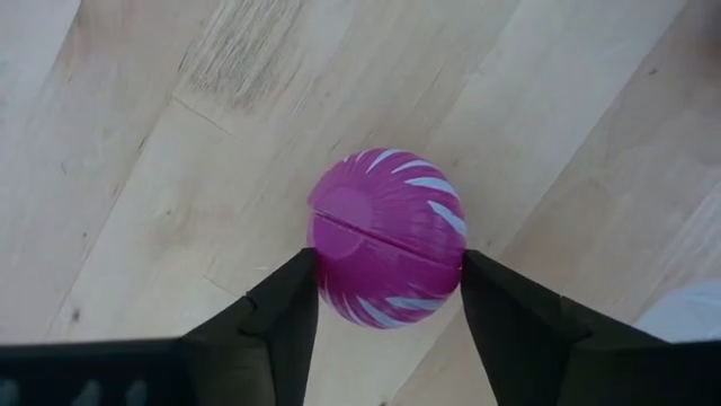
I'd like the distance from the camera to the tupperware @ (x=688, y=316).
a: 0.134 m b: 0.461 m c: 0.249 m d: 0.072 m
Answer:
a: 0.134 m
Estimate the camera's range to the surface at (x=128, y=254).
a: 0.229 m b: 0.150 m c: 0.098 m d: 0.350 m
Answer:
b: 0.150 m
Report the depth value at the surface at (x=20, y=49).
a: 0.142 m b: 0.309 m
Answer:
a: 0.142 m
